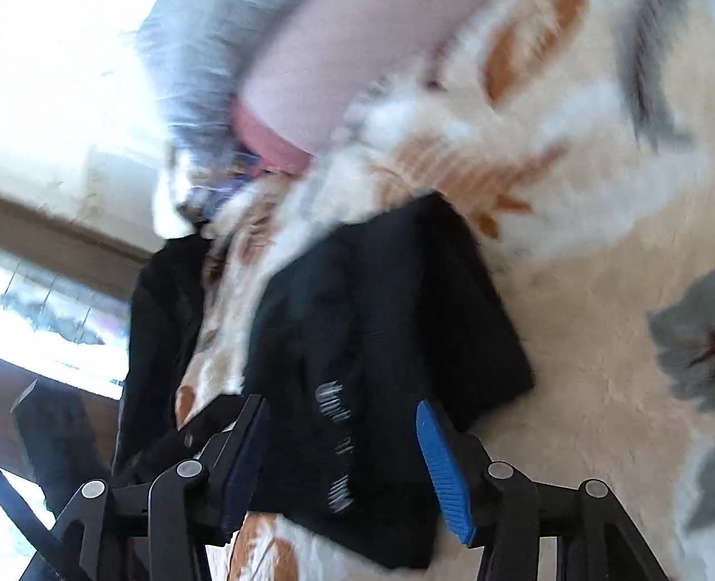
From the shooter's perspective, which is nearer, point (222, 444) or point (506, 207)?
point (222, 444)

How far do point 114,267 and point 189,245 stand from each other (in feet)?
2.020

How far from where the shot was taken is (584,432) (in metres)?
0.098

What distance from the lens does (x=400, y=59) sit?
13.67 inches

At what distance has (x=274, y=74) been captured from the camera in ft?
1.334

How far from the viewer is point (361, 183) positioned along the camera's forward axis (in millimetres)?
313

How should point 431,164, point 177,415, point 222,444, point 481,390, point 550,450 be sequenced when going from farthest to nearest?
point 177,415 > point 431,164 > point 481,390 > point 550,450 > point 222,444

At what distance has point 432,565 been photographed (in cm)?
11.7

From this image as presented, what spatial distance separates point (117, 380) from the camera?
0.942 m

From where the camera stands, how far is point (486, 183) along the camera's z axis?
0.603 ft

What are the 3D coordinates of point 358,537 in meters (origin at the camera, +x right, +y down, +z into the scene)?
(0.002, 0.119, 0.134)

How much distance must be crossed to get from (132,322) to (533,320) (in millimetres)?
653

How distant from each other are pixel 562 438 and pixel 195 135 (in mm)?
625

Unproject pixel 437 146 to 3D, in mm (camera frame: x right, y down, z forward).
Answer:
(60, -108, 236)

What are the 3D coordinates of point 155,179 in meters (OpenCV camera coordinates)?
(-0.653, -0.377, 0.941)

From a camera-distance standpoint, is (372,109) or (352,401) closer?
(352,401)

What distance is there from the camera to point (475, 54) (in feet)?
0.825

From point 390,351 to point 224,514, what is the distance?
0.303 ft

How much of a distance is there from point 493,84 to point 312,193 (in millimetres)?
269

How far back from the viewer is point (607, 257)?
11.2cm

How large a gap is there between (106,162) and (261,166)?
74.0 centimetres

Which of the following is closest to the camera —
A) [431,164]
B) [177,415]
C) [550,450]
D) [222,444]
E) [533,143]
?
[222,444]

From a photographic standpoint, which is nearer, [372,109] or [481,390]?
[481,390]
